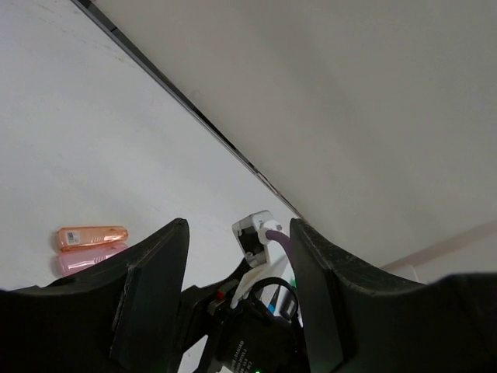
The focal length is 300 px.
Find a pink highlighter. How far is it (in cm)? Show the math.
Pixel: (71, 262)
Endpoints: (56, 267), (125, 244)
Span in the image = √((125 - 56)² + (267 - 244)²) = 73 px
Physical span ≈ 8.2 cm
Distance from the camera = focal length · physical span / span in the image = 300 · 8.2 / 73 = 33.7 cm
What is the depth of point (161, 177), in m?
0.505
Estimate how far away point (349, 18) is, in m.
0.535
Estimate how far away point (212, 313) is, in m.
0.227
